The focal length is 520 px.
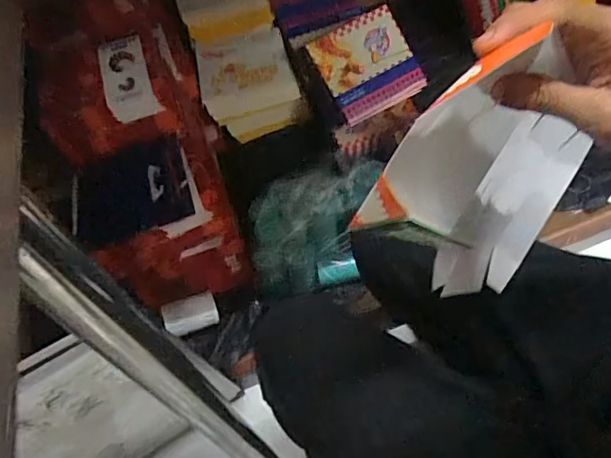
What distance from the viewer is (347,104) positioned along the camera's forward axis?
3.099ft

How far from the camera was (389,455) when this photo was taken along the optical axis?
1.544ft

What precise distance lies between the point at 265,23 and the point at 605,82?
3.391 feet

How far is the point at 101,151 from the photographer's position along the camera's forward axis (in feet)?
2.684

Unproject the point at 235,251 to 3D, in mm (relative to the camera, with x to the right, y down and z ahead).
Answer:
(-114, 36, 868)

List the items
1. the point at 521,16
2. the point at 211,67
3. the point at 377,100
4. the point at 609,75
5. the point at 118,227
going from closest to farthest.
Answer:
the point at 521,16 < the point at 609,75 < the point at 118,227 < the point at 377,100 < the point at 211,67

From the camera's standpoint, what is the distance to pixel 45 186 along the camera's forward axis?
81.3cm

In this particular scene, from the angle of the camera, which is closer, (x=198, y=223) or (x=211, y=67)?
(x=198, y=223)

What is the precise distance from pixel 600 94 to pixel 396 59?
0.731 m

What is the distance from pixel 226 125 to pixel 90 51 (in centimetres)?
29.8

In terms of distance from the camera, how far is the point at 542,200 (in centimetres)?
46.5

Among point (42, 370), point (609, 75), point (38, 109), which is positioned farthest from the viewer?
point (38, 109)

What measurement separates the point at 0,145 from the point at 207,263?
0.704m

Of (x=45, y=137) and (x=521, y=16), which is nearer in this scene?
(x=521, y=16)

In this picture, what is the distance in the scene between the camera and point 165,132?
2.724 feet

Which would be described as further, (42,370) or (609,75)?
(42,370)

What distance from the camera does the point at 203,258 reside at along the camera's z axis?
0.854 metres

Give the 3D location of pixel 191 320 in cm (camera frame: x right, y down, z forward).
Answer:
(-17.8, 14.4, 85.0)

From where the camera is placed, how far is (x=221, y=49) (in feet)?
3.541

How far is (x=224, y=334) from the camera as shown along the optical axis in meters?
0.872

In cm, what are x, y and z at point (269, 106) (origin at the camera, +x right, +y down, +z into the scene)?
(-7.1, -24.5, 103.0)

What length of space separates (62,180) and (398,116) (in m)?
0.599

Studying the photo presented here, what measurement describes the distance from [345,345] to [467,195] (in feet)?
0.778
